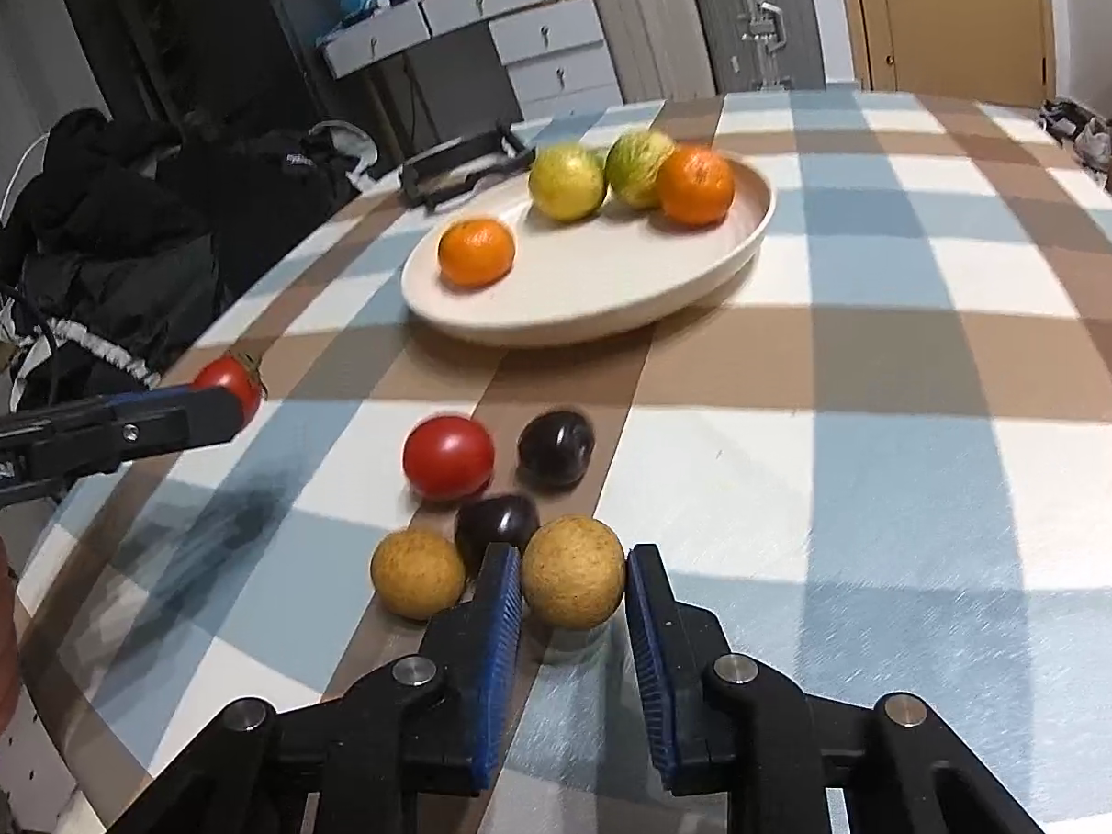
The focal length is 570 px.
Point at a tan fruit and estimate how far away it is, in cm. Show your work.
Pixel: (571, 560)
Edges: (572, 516), (572, 629)
Size in pixels = 629 − 516 = 113 px
True size ≈ 2.5 cm
Distance = focal length × true size / size in pixels = 570 × 2.5 / 113 = 12.6 cm
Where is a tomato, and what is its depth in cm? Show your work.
Pixel: (449, 452)
Edges: (402, 457), (494, 457)
Size in pixels = 494 − 402 = 92 px
True size ≈ 3.1 cm
Distance = focal length × true size / size in pixels = 570 × 3.1 / 92 = 19.2 cm
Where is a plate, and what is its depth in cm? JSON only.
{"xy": [617, 270], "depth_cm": 27.2}
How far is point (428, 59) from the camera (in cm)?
193.9
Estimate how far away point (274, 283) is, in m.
0.444
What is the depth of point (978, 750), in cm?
9.0
